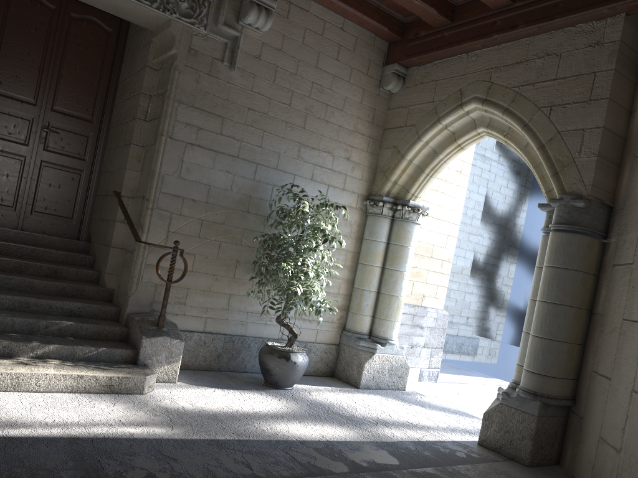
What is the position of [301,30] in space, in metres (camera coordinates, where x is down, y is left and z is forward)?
(-1.94, 0.14, 4.58)

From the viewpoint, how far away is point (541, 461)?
3.57 meters

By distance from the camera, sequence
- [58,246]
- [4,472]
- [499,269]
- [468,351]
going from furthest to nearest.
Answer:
[468,351] → [499,269] → [58,246] → [4,472]

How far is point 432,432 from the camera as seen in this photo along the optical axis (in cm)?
388

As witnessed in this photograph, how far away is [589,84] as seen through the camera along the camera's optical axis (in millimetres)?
3606

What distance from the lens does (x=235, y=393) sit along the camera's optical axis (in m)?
3.90

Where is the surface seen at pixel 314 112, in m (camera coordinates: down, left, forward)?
(-1.30, 0.04, 4.74)

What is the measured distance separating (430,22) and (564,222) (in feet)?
6.92

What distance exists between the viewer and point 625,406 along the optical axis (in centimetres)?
288

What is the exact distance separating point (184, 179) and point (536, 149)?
255 centimetres

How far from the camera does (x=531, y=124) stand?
3.91 m

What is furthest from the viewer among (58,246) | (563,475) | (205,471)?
(58,246)

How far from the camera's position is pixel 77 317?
12.9 ft

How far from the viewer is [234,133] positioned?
14.2 feet

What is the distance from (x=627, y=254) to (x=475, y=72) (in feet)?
6.44

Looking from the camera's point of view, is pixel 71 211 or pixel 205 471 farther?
pixel 71 211

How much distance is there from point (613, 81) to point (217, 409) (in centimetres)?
323

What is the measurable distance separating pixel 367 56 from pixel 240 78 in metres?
1.32

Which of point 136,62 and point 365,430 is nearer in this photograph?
point 365,430

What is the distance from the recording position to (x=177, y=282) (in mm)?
3866

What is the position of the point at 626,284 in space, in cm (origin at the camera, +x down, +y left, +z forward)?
(12, -177, 317)

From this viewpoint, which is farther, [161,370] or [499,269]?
[499,269]

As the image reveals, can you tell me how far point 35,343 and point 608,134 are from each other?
12.5ft
